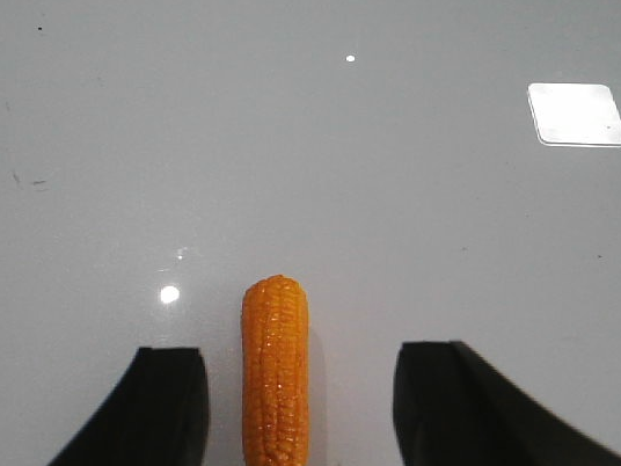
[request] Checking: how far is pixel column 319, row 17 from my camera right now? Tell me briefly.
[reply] Pixel column 319, row 17 sits 23.9 inches from the camera.
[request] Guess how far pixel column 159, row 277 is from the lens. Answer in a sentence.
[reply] By my estimate, pixel column 159, row 277 is 16.4 inches from the camera.
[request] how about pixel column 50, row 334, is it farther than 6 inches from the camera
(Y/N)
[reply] Y.
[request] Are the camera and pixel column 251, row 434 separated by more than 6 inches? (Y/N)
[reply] Y.
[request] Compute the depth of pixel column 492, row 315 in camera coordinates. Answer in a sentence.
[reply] The camera sees pixel column 492, row 315 at a depth of 15.9 inches.
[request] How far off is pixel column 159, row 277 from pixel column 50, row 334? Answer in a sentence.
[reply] The Euclidean distance from pixel column 50, row 334 to pixel column 159, row 277 measures 3.2 inches.
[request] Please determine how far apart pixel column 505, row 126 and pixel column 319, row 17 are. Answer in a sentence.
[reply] The straight-line distance between pixel column 505, row 126 and pixel column 319, row 17 is 9.1 inches.
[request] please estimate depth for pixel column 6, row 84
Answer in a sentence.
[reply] The range from the camera to pixel column 6, row 84 is 21.3 inches.
